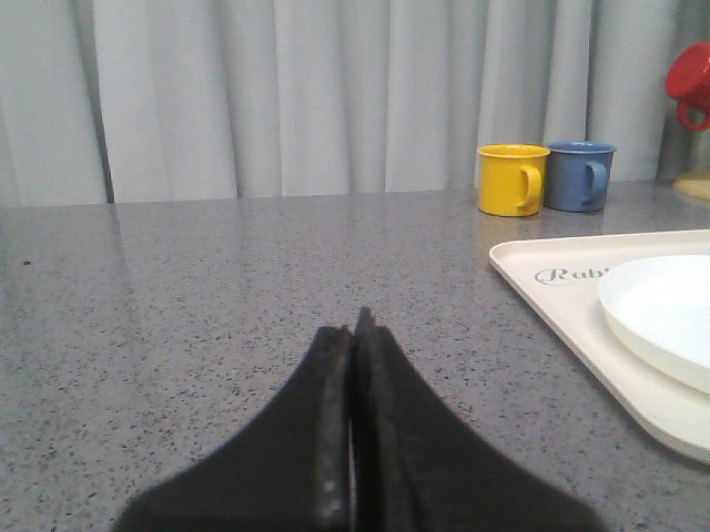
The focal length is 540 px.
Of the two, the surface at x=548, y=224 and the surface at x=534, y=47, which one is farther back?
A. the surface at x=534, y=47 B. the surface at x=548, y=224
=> A
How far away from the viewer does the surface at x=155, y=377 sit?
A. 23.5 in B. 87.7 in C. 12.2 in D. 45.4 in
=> C
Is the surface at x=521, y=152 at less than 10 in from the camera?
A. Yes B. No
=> B
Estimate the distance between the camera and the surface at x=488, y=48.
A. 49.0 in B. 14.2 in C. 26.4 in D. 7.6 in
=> C
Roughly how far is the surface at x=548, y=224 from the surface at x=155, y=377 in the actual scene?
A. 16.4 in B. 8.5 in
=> A
